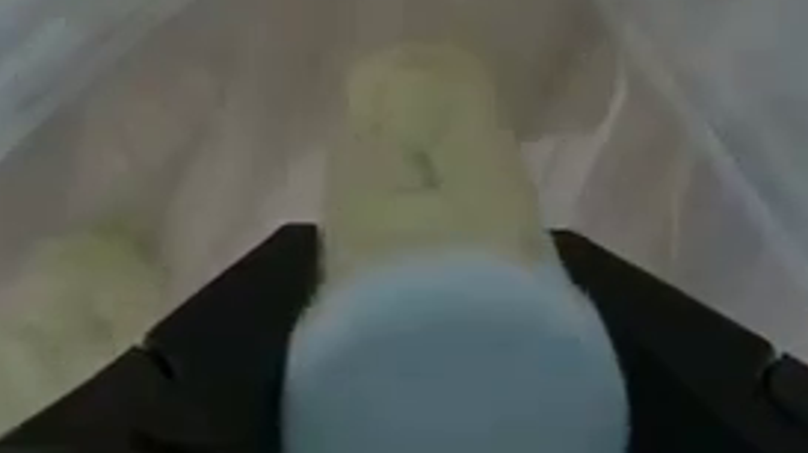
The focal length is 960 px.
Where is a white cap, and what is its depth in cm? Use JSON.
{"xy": [451, 377], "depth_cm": 7.1}
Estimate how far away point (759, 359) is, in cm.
7.3
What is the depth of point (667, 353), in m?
0.075
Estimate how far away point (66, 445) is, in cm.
6.1
